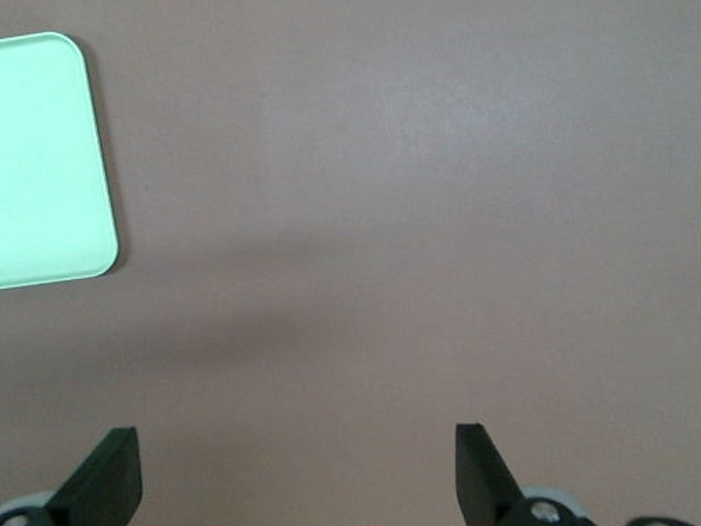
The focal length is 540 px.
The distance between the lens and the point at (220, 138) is 0.574 m.
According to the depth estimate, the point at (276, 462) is 0.638 m from the camera.
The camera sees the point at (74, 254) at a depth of 0.591 m.
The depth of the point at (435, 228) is 0.590 m.
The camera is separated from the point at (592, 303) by 0.604 m.
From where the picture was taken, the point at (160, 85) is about 0.564 m away.
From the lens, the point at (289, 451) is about 0.635 m away.
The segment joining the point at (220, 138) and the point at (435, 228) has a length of 0.254 m.
